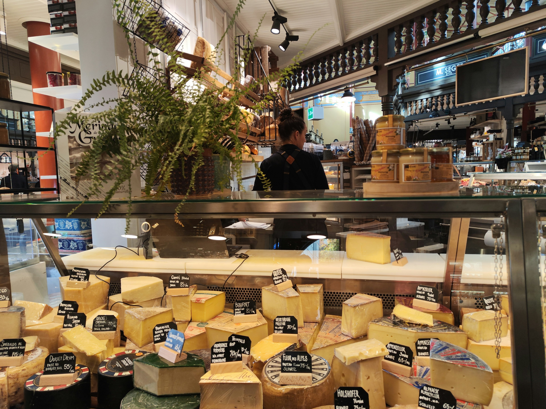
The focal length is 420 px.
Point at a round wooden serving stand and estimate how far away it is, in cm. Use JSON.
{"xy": [410, 188], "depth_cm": 124.3}
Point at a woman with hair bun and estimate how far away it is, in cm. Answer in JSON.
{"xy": [292, 159], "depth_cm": 285.2}
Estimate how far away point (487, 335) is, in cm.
139.4
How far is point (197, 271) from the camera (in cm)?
180.2
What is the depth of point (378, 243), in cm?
170.5
